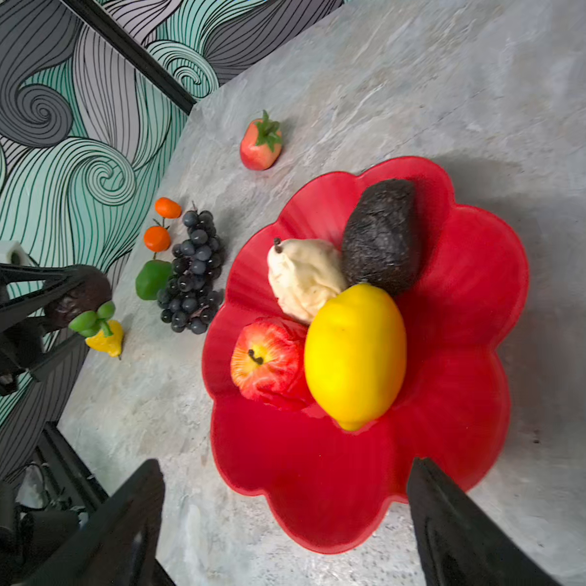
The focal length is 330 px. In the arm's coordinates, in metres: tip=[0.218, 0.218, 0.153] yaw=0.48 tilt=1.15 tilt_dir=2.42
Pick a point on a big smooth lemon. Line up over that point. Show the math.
Big smooth lemon: pixel (357, 343)
Going straight down, the gripper lands at: (408, 493)
Error right in the image ≈ -0.013 m
Error up in the image ≈ 0.074 m
Image right, in the arm's axes = (cos(yaw), sin(yaw)) = (cos(0.48), sin(0.48)) = (0.887, 0.462)
Image up, in the arm's axes = (-sin(yaw), cos(yaw)) = (-0.462, 0.887)
Move = error right × image right + error up × image up = -0.013 × (0.887, 0.462) + 0.074 × (-0.462, 0.887) = (-0.046, 0.060) m
New position = tip + move = (0.218, 0.218) + (-0.046, 0.060) = (0.172, 0.278) m
Distance to move = √((-0.046)² + 0.060²) = 0.076 m
Already lined up (within 0.02 m)? 0.076 ≥ 0.02, so no
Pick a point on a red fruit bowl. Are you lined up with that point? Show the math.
Red fruit bowl: pixel (331, 477)
Going straight down, the gripper lands at: (408, 493)
Error right in the image ≈ -0.060 m
Error up in the image ≈ 0.011 m
Image right, in the arm's axes = (cos(yaw), sin(yaw)) = (cos(0.48), sin(0.48)) = (0.887, 0.462)
Image up, in the arm's axes = (-sin(yaw), cos(yaw)) = (-0.462, 0.887)
Move = error right × image right + error up × image up = -0.060 × (0.887, 0.462) + 0.011 × (-0.462, 0.887) = (-0.058, -0.018) m
New position = tip + move = (0.218, 0.218) + (-0.058, -0.018) = (0.160, 0.200) m
Distance to move = √((-0.058)² + (-0.018)²) = 0.061 m
Lined up (within 0.02 m)? 0.061 ≥ 0.02, so no
